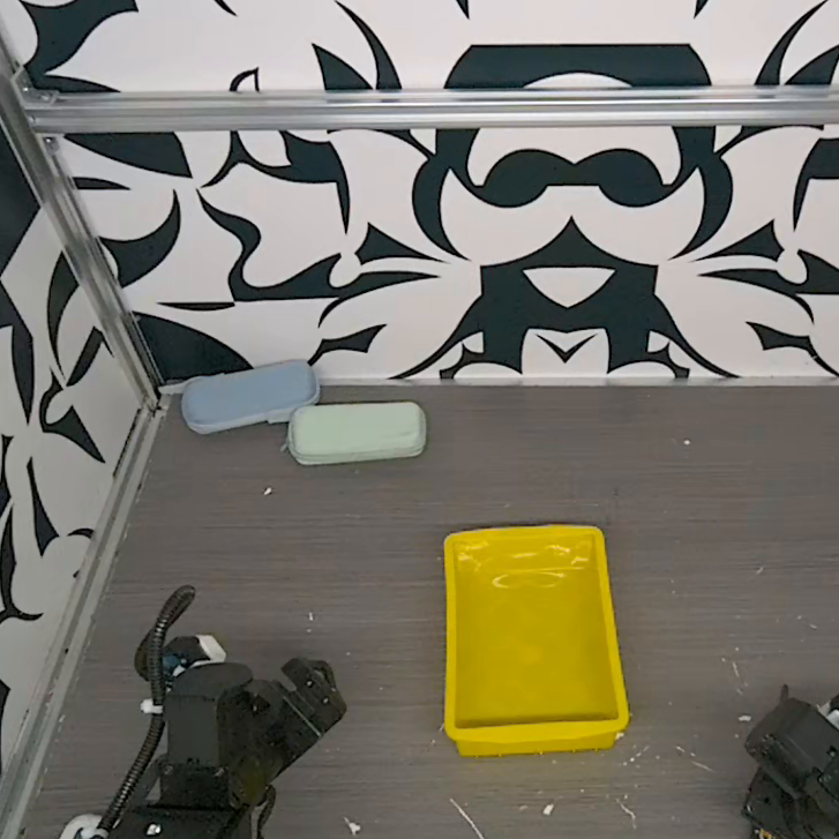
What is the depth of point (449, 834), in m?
0.854
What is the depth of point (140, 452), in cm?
122.6
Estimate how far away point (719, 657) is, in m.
0.969
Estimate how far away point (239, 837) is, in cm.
61.4
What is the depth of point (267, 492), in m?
1.114
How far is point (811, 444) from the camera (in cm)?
116.2
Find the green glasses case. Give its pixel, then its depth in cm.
(368, 428), 114.5 cm
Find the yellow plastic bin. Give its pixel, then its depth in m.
(534, 664), 0.972 m
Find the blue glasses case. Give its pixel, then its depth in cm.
(209, 404), 118.1 cm
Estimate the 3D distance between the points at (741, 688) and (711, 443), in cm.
34.9
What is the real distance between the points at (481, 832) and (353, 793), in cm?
13.6
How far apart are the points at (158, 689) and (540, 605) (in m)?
0.475
